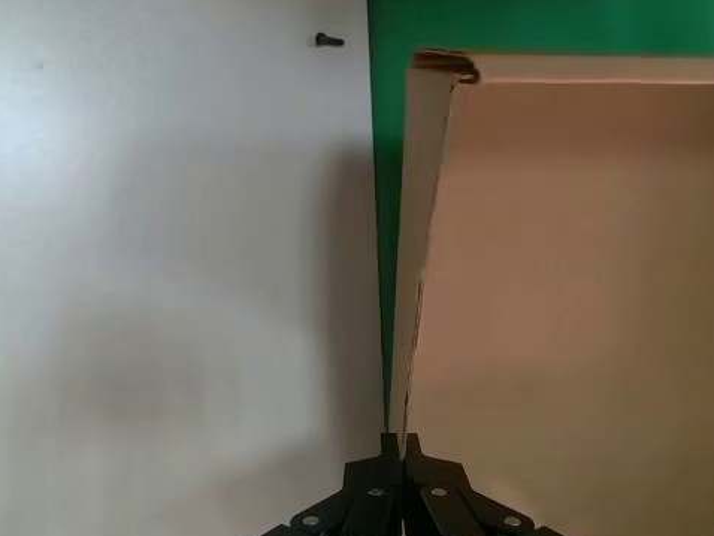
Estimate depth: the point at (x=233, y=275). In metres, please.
0.236 metres
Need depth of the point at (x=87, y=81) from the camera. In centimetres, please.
20.8 centimetres
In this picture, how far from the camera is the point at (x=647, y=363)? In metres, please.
0.245 metres
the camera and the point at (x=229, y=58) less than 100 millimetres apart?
no
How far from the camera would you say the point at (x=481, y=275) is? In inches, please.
8.5 inches
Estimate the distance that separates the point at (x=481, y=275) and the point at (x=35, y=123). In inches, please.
6.6 inches
